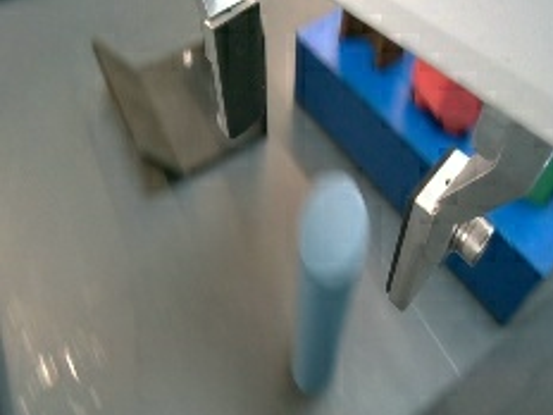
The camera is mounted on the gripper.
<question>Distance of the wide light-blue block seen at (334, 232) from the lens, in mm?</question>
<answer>Roughly 156 mm from the viewpoint.</answer>
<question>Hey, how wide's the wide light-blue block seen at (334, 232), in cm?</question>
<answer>Approximately 2.3 cm.</answer>
